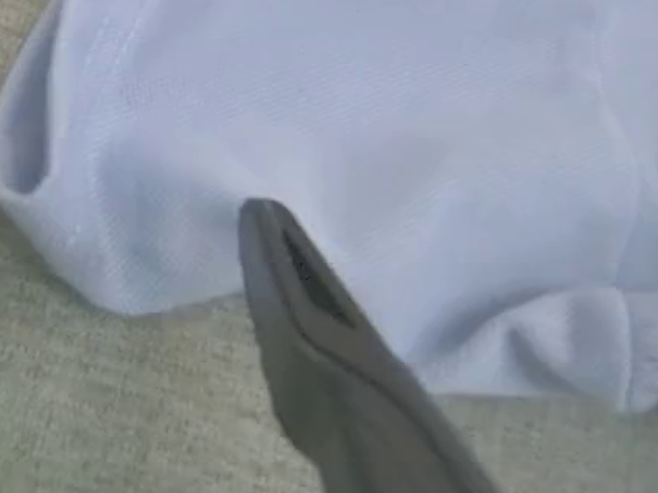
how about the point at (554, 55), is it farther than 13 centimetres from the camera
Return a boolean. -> True
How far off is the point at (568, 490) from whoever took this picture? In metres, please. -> 0.163 metres
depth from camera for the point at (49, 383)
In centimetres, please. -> 11.3 centimetres
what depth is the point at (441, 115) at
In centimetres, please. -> 15.1 centimetres
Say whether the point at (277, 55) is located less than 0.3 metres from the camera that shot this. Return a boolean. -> True
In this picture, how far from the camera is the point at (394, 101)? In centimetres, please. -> 14.8 centimetres
